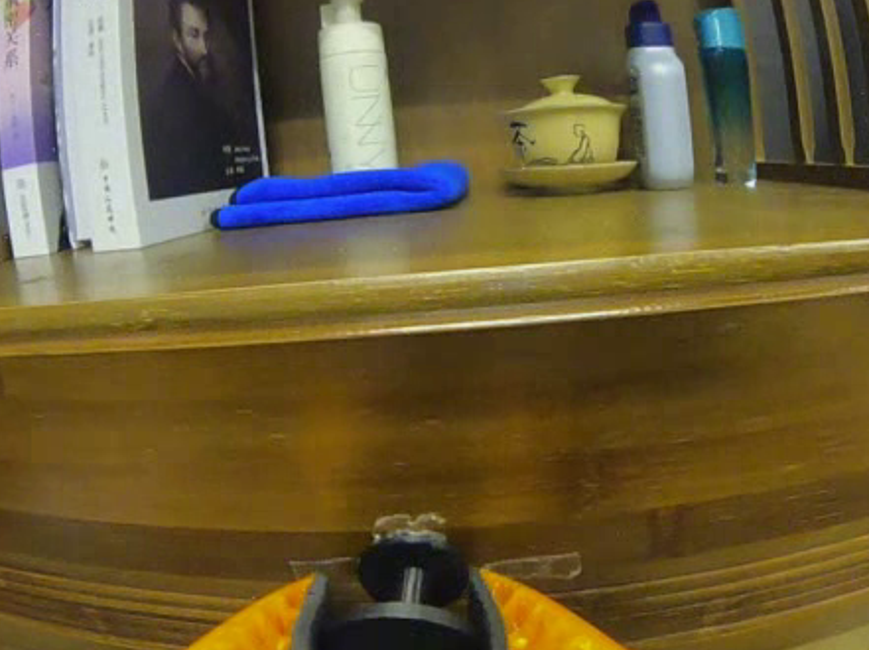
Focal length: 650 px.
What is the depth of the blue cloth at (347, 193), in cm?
36.7
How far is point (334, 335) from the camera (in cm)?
15.0
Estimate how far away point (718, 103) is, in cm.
36.4
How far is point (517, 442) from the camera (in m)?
0.149
